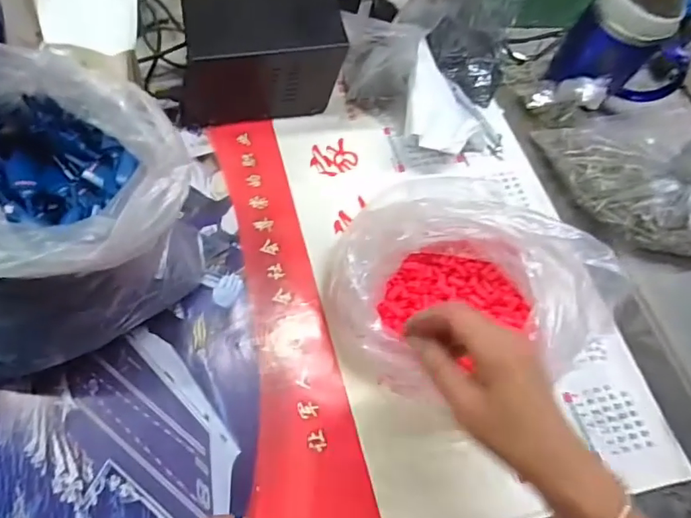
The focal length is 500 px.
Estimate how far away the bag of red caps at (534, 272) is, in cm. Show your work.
Endpoints: (325, 287), (626, 287)
True size ≈ 26.8 cm
Apparent size = 626 - 325 = 301 px
Depth = focal length × true size / apparent size = 500 × 26.8 / 301 = 44.5 cm
